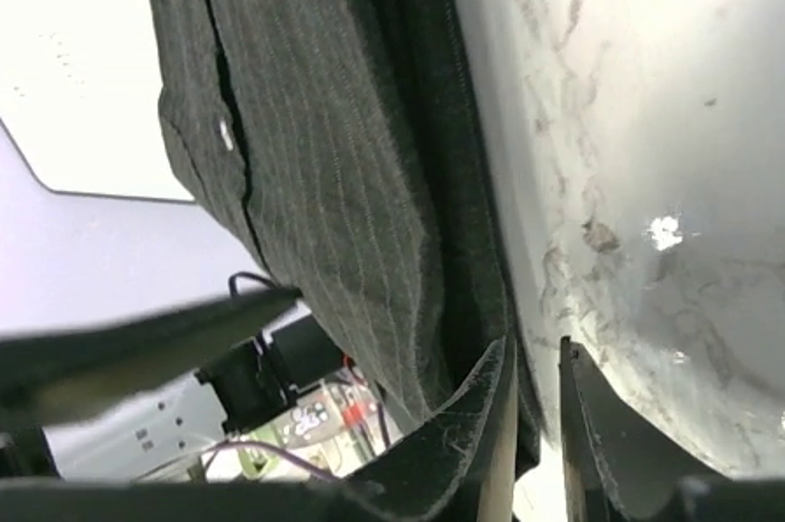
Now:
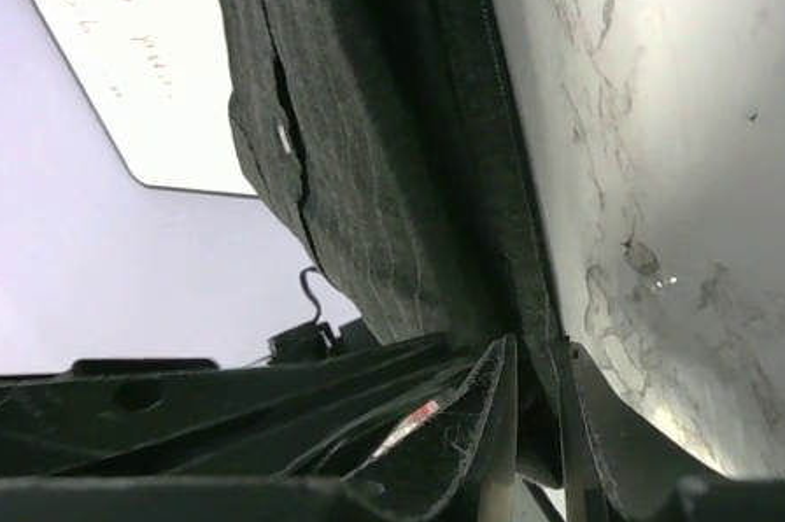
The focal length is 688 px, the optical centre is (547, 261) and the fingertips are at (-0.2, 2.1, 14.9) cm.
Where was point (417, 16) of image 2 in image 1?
[387, 13]
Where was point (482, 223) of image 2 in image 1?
[447, 215]
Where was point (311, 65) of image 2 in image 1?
[261, 59]
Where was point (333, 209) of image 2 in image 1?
[279, 205]
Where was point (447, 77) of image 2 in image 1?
[412, 74]
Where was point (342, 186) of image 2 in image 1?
[288, 181]
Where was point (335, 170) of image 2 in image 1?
[282, 165]
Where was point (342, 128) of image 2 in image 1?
[290, 123]
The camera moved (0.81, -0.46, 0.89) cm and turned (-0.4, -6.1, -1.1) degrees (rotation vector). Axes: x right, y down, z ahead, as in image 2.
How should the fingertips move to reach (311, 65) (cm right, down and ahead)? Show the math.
Same point in image 1: (261, 59)
Lens distortion: small
Corrected for the turn = (261, 59) rotated by (0.4, 6.1, 1.1) degrees = (347, 57)
Disparity in x = 347 - 311 = 36 px
Pixels from centre = 347 - 547 = -200 px
Depth = (focal length · move right - pixels from centre · move ahead) / disparity = (688 · 0.81 - (-200) · 0.89) / 36 = (557.28 - (-178)) / 36 = 735.28 / 36 = 20.4 cm
Right of the camera = (x - centre x) · depth / focal length = (311 - 547) · 20.4 / 688 = -7.0 cm
Down from the camera = (y - centre y) · depth / focal length = (65 - 261) · 20.4 / 688 = -5.8 cm
Offset = (right, down, depth) - fingertips = (-7.0, -5.8, 20.4) - (-0.2, 2.1, 14.9) = (-6.8, -7.9, 5.5) cm
Between the fingers? no
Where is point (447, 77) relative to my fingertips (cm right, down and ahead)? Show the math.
Same point in image 1: (412, 74)
Lens distortion: small
Corrected for the turn = (412, 74) rotated by (0.4, 6.1, 1.1) degrees = (490, 70)
Disparity in x = 490 - 447 = 43 px
Pixels from centre = 490 - 547 = -57 px
Depth = (focal length · move right - pixels from centre · move ahead) / disparity = (688 · 0.81 - (-57) · 0.89) / 43 = (557.28 - (-50.73)) / 43 = 608.01 / 43 = 14.1 cm
Right of the camera = (x - centre x) · depth / focal length = (447 - 547) · 14.1 / 688 = -2.0 cm
Down from the camera = (y - centre y) · depth / focal length = (77 - 261) · 14.1 / 688 = -3.8 cm
Offset = (right, down, depth) - fingertips = (-2.0, -3.8, 14.1) - (-0.2, 2.1, 14.9) = (-1.8, -5.9, -0.8) cm
Between the fingers? no
